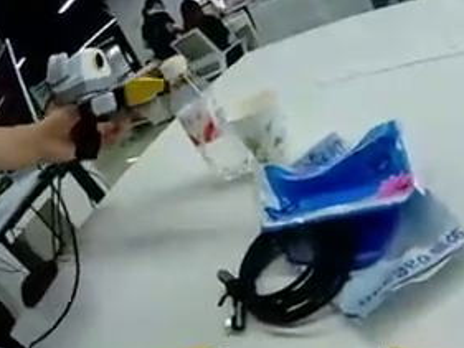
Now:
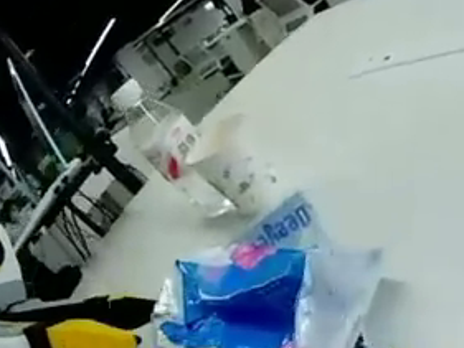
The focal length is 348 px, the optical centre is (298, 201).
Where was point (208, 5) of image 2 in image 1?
[115, 49]
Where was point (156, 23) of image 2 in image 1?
hidden
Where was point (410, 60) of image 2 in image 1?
[367, 71]
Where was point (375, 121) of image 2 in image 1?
[357, 104]
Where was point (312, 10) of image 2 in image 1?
[224, 56]
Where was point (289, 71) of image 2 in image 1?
[248, 89]
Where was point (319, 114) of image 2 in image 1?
[302, 108]
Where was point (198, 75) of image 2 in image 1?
hidden
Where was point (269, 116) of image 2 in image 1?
hidden
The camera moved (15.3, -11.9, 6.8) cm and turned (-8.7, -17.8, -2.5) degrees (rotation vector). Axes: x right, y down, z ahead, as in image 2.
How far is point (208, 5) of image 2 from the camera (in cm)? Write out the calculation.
Match in image 1: (115, 49)
Lens distortion: too large to triangulate
Depth ≈ 454.7 cm
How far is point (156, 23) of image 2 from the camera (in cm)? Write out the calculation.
Match in image 1: hidden, so can't triangulate
Depth ≈ 470.9 cm
